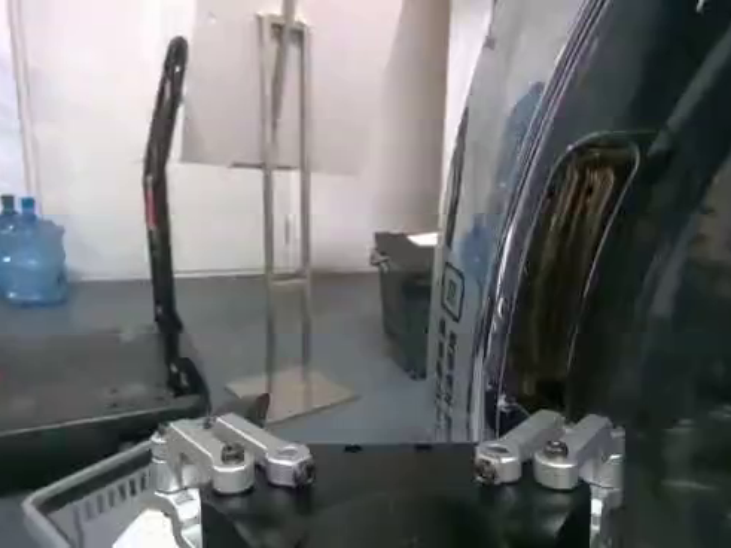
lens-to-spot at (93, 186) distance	273cm.
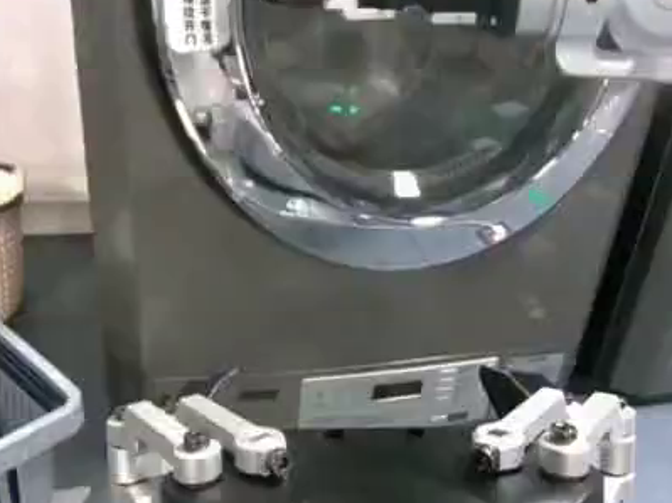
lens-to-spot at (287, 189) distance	57cm.
